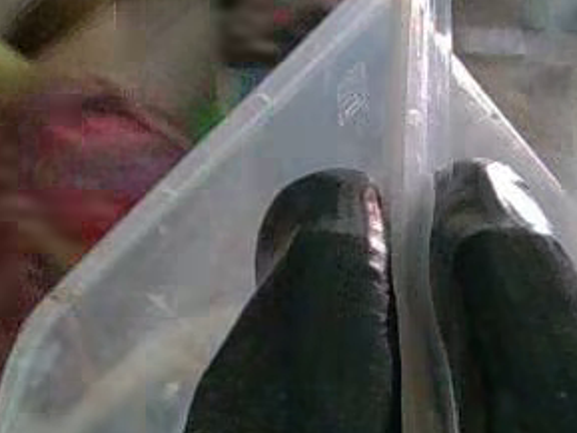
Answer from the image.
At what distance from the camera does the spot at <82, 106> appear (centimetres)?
83.1 centimetres
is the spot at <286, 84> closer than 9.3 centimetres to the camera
no
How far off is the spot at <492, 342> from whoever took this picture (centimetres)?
6.7 centimetres
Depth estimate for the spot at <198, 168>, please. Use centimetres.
15.3 centimetres
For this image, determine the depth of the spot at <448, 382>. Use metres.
0.079 metres
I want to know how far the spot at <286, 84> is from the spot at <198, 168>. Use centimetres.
2.7 centimetres
